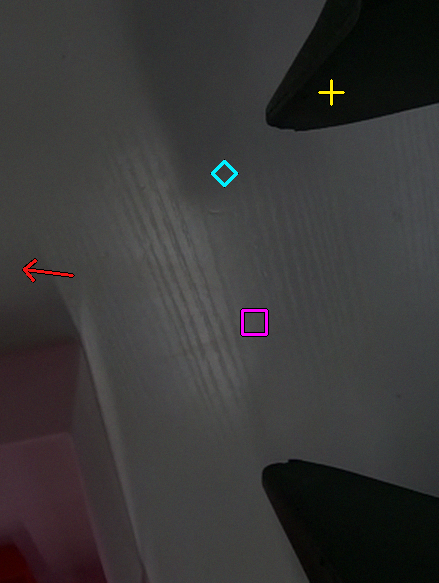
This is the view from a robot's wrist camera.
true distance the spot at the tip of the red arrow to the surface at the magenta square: 10.7cm
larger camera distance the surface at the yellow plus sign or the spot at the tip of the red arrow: the spot at the tip of the red arrow
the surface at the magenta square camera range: 28.0cm
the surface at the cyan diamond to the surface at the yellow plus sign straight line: 13.3cm
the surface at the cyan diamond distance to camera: 25.0cm
